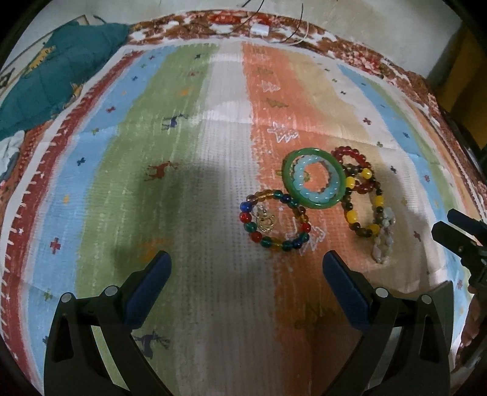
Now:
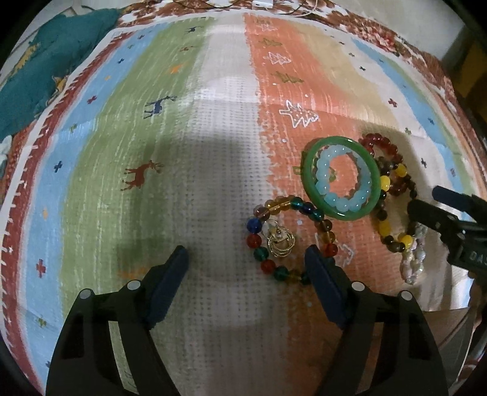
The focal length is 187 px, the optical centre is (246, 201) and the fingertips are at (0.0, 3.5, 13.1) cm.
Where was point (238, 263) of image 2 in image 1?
[234, 233]
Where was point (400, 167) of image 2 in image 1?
[365, 171]
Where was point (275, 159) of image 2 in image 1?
[263, 165]
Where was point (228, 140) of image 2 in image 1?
[228, 150]
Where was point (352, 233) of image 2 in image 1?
[323, 218]
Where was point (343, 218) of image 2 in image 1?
[315, 207]
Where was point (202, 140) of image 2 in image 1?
[209, 149]
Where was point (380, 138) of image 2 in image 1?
[350, 149]
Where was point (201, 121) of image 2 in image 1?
[207, 135]
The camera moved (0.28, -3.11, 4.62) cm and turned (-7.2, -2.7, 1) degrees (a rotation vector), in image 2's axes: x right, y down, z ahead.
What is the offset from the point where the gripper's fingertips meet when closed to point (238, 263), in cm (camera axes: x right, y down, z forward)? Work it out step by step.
Same point in image 1: (234, 233)
Lens distortion: small
Corrected for the turn = (234, 233) rotated by (7.2, 2.7, -1) degrees = (243, 209)
Parallax in y = 209 - 263 = -54 px
Pixels from centre = 209 - 201 = 8 px
Depth = (focal length * move down - pixels from centre * move ahead) / parallax = (187 * (-3.11) - 8 * 4.62) / (-54) = (-581.57 - 36.96) / (-54) = -618.53 / (-54) = 11.5 cm
Right of the camera = (x - centre x) * depth / focal length = (238 - 246) * 11.5 / 187 = -0.5 cm
Down from the camera = (y - centre y) * depth / focal length = (263 - 201) * 11.5 / 187 = 3.8 cm
From the fingertips = (right, down, depth) - fingertips = (-0.5, 3.8, 11.5) - (0.0, 3.5, 13.1) = (-0.5, 0.3, -1.6) cm
Between the fingers? yes
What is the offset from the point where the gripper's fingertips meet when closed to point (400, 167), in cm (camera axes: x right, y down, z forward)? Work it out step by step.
Same point in image 1: (365, 171)
Lens distortion: significant, but it mostly cancels in the depth
Corrected for the turn = (365, 171) rotated by (7.2, 2.7, -1) degrees = (381, 143)
Parallax in y = 143 - 167 = -24 px
Pixels from centre = 143 - 201 = -58 px
Depth = (focal length * move down - pixels from centre * move ahead) / parallax = (187 * (-3.11) - (-58) * 4.62) / (-24) = (-581.57 - (-267.96)) / (-24) = -313.61 / (-24) = 13.1 cm
Right of the camera ≈ 14.6 cm
Down from the camera ≈ -3.1 cm
From the fingertips = (right, down, depth) - fingertips = (14.6, -3.1, 13.1) - (0.0, 3.5, 13.1) = (14.6, -6.6, 0.0) cm
Between the fingers? no
